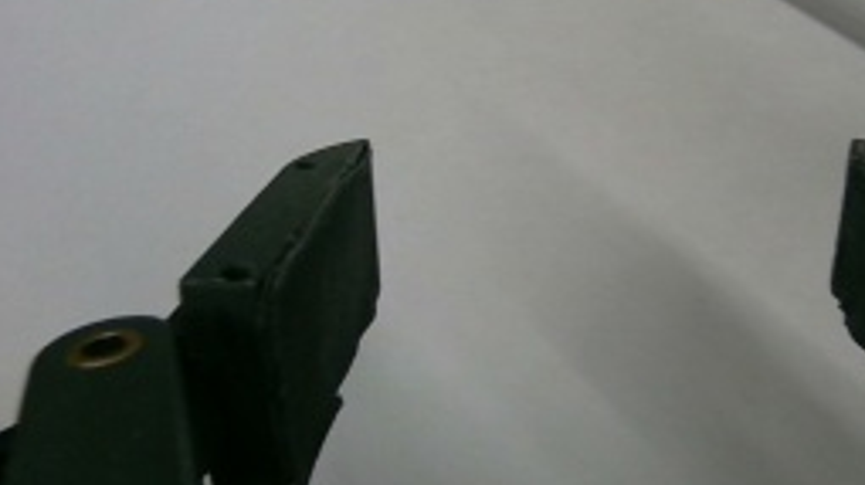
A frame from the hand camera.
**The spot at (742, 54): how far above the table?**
0.0 in

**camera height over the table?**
5.3 in

